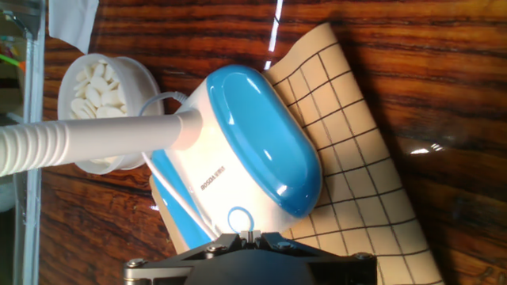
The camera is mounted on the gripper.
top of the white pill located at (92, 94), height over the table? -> 0.045 meters.
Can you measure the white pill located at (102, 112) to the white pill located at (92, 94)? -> 0.027 meters.
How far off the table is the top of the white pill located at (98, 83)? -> 0.045 meters.
